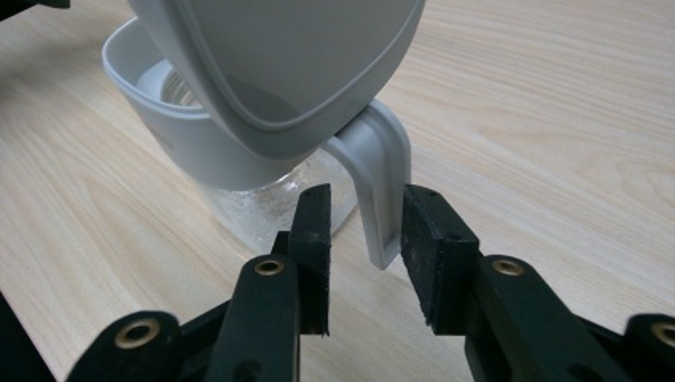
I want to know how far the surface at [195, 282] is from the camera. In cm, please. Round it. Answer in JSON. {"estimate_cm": 18}
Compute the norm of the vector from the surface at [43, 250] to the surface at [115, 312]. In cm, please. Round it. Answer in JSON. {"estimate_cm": 7}
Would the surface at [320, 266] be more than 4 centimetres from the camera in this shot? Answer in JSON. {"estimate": true}
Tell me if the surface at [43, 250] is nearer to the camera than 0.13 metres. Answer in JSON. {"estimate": false}
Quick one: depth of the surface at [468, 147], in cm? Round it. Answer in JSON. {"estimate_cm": 21}
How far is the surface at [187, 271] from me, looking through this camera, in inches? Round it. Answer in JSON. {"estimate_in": 7}
